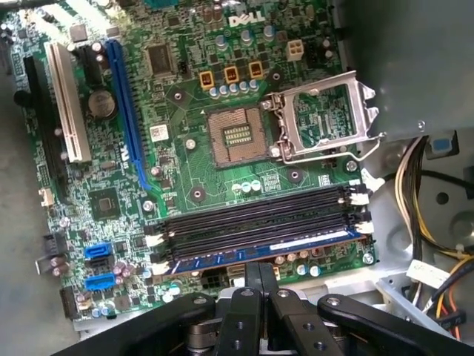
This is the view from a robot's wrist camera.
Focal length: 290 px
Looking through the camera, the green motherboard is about 8.7 inches away.
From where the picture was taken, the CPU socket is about 8.7 inches away.
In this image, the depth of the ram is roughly 8.0 inches.
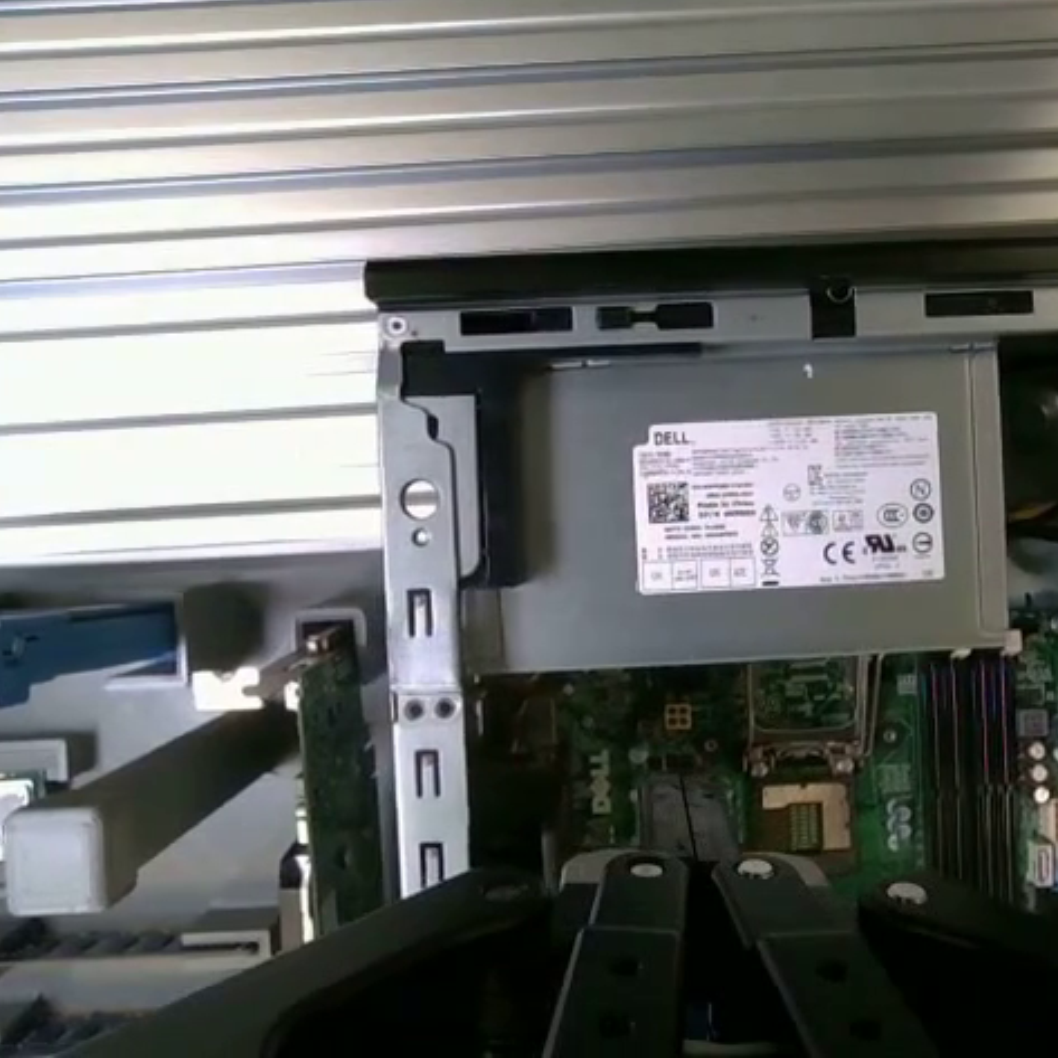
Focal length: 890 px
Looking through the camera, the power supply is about 8.8 inches away.
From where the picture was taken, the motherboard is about 14.1 inches away.
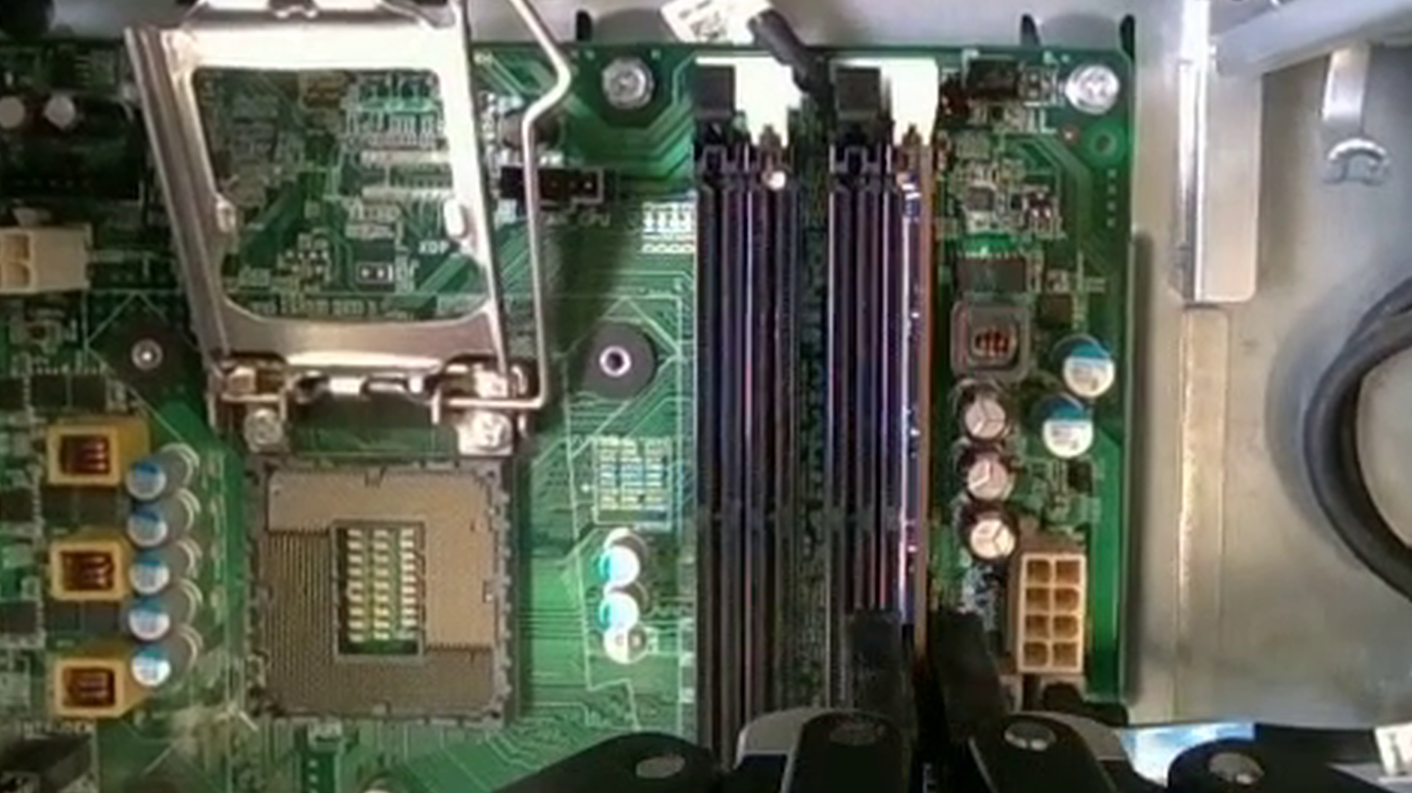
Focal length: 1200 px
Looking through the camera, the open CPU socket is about 7.4 inches away.
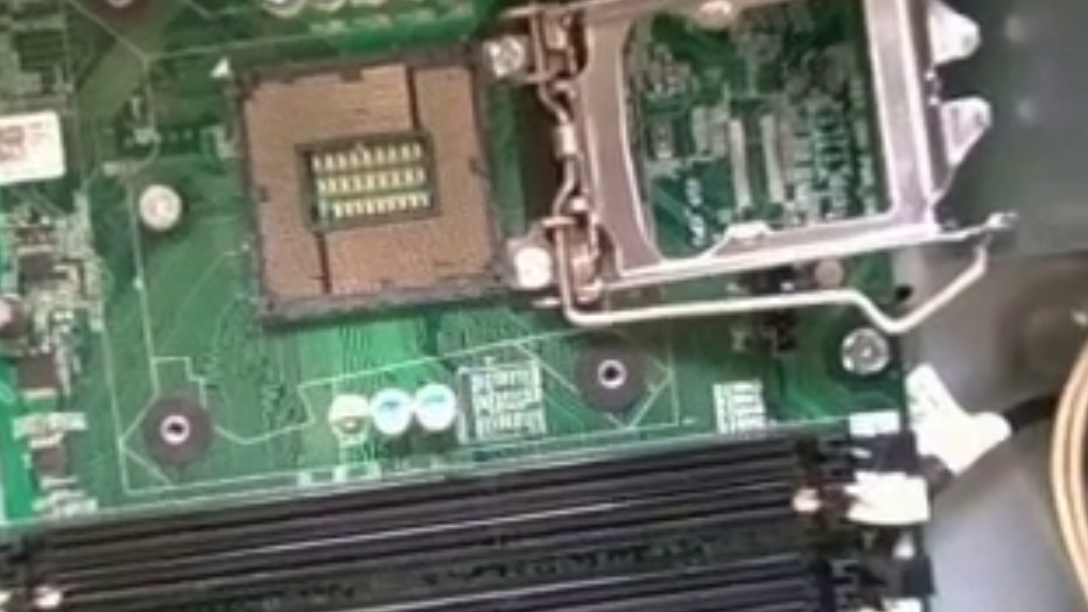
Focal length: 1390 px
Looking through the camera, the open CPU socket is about 9.3 inches away.
